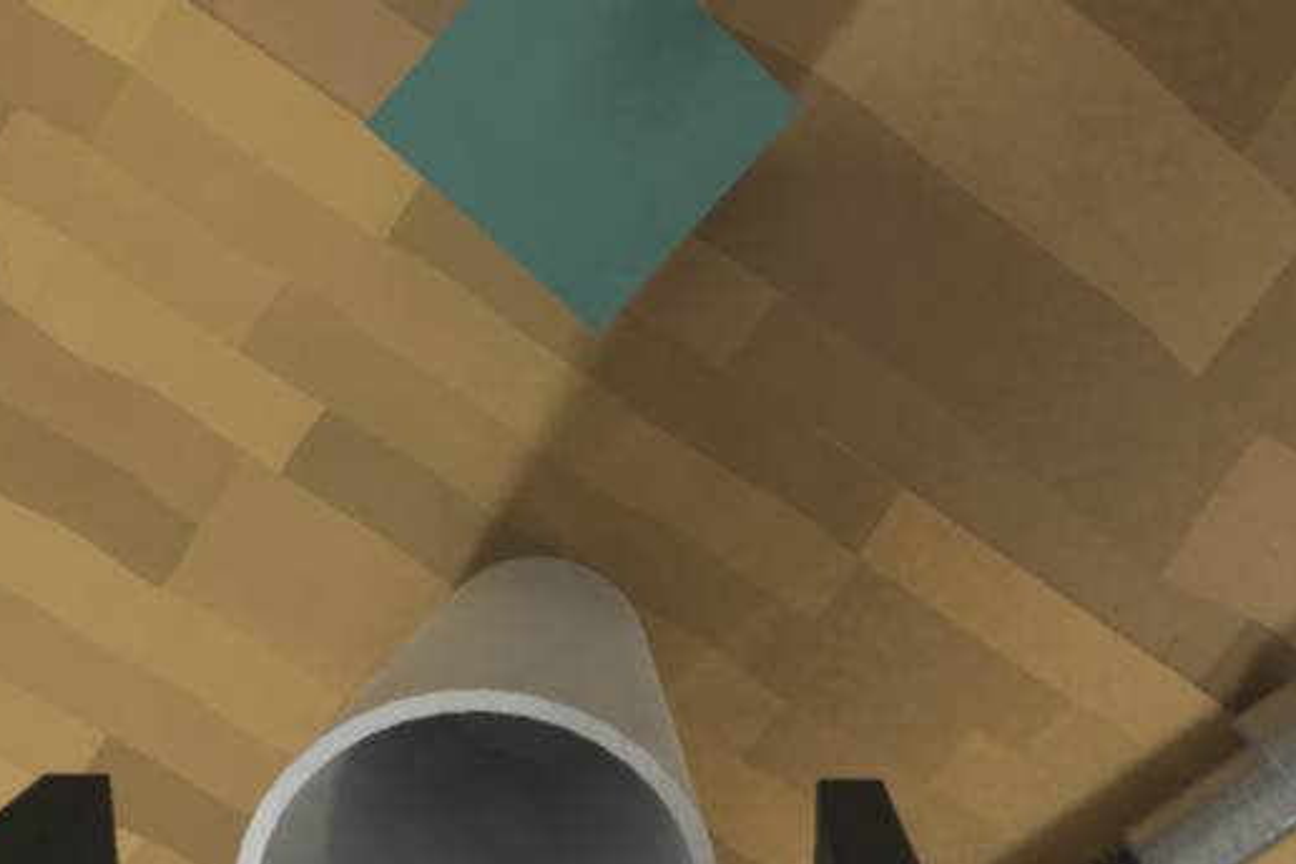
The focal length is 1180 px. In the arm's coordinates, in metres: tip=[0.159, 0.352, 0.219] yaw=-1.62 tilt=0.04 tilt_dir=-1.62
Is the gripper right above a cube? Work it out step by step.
Cube: pixel (583, 134)
Going straight down, the gripper lands at: (563, 487)
Error right in the picture ≈ 0.008 m
Error up in the picture ≈ 0.069 m
Picture right, in the arm's axes = (cos(yaw), sin(yaw)) = (cos(-1.62), sin(-1.62)) = (-0.049, -0.999)
Picture up, in the arm's axes = (-sin(yaw), cos(yaw)) = (0.999, -0.049)
Move = error right × picture right + error up × picture up = 0.008 × (-0.049, -0.999) + 0.069 × (0.999, -0.049) = (0.069, -0.011) m
New position = tip + move = (0.159, 0.352) + (0.069, -0.011) = (0.228, 0.341) m
Length of the move = √(0.069² + (-0.011)²) = 0.070 m
Lined up (within 0.02 m)? 0.070 ≥ 0.02, so no
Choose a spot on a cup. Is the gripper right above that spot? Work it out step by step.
Cup: pixel (491, 769)
Going straight down, the gripper lands at: (563, 487)
Error right in the picture ≈ -0.015 m
Error up in the picture ≈ -0.058 m
Picture right, in the arm's axes = (cos(yaw), sin(yaw)) = (cos(-1.62), sin(-1.62)) = (-0.049, -0.999)
Picture up, in the arm's axes = (-sin(yaw), cos(yaw)) = (0.999, -0.049)
Move = error right × picture right + error up × picture up = -0.015 × (-0.049, -0.999) + (-0.058) × (0.999, -0.049) = (-0.057, 0.018) m
New position = tip + move = (0.159, 0.352) + (-0.057, 0.018) = (0.102, 0.370) m
Length of the move = √((-0.057)² + 0.018²) = 0.060 m
Lined up (within 0.02 m)? 0.060 ≥ 0.02, so no
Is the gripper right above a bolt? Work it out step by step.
Bolt: pixel (1252, 802)
Going straight down, the gripper lands at: (563, 487)
Error right in the picture ≈ 0.143 m
Error up in the picture ≈ -0.061 m
Picture right, in the arm's axes = (cos(yaw), sin(yaw)) = (cos(-1.62), sin(-1.62)) = (-0.049, -0.999)
Picture up, in the arm's axes = (-sin(yaw), cos(yaw)) = (0.999, -0.049)
Move = error right × picture right + error up × picture up = 0.143 × (-0.049, -0.999) + (-0.061) × (0.999, -0.049) = (-0.068, -0.140) m
New position = tip + move = (0.159, 0.352) + (-0.068, -0.140) = (0.091, 0.212) m
Length of the move = √((-0.068)² + (-0.140)²) = 0.156 m
Lined up (within 0.02 m)? 0.156 ≥ 0.02, so no
